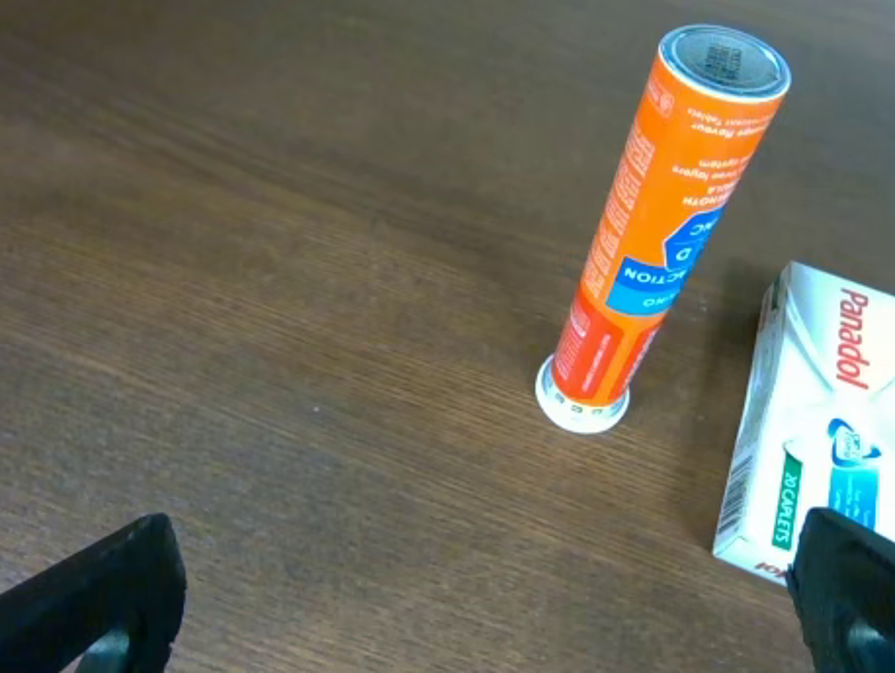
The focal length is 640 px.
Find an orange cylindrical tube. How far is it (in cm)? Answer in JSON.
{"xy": [720, 77], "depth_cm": 12.8}
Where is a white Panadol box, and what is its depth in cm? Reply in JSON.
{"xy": [825, 445], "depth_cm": 20.6}
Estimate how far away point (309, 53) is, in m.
0.352
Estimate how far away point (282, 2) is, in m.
0.380
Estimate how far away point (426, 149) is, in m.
0.314
